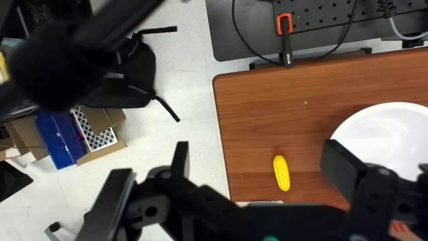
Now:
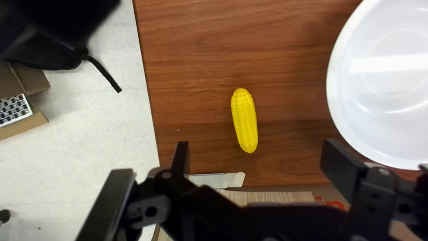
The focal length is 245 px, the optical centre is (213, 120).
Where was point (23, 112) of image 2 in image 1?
[111, 140]
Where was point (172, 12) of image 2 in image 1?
[238, 115]
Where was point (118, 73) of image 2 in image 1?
[177, 107]
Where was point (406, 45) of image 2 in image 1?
[376, 132]
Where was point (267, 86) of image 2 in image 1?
[294, 153]
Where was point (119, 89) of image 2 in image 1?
[178, 120]
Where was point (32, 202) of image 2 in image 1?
hidden
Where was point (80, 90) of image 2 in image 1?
[148, 120]
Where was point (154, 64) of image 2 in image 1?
[227, 140]
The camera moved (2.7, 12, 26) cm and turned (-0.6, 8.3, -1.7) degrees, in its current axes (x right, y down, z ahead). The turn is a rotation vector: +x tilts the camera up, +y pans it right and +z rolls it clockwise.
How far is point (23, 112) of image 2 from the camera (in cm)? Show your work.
In image 1: (111, 140)
Lens distortion: small
Corrected for the turn = (111, 140) rotated by (0.6, -8.3, 1.7) degrees = (66, 135)
Disparity in x = 66 - 23 = 43 px
Pixels from centre = 66 - 213 = -147 px
Depth = (focal length * move right - pixels from centre * move ahead) / disparity = (245 * 2.7 - (-147) * 26) / 43 = (661.5 - (-3822)) / 43 = 4483.5 / 43 = 104.3 cm
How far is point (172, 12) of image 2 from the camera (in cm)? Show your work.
In image 1: (238, 115)
Lens distortion: small
Corrected for the turn = (238, 115) rotated by (0.6, -8.3, 1.7) degrees = (203, 113)
Disparity in y = 113 - 12 = 101 px
Pixels from centre = 113 - 120 = -7 px
Depth = (focal length * move down - pixels from centre * move ahead) / disparity = (245 * 12 - (-7) * 26) / 101 = (2940 - (-182)) / 101 = 3122 / 101 = 30.9 cm
